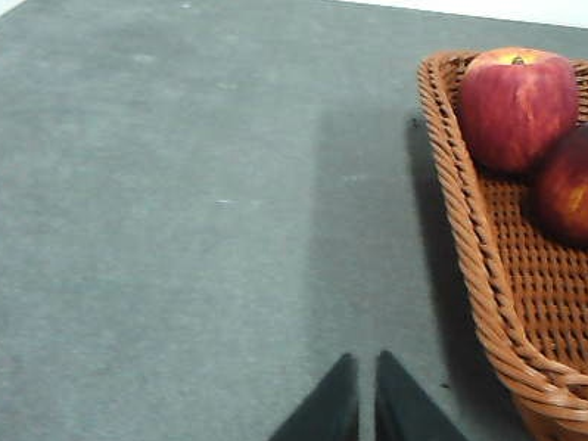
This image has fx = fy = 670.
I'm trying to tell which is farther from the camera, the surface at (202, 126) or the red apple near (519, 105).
surface at (202, 126)

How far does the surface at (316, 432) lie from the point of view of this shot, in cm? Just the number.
9.3

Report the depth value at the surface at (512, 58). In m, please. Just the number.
0.369

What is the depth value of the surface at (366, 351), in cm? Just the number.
28.1

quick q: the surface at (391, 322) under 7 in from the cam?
no

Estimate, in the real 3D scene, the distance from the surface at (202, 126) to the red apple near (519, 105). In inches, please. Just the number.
8.0

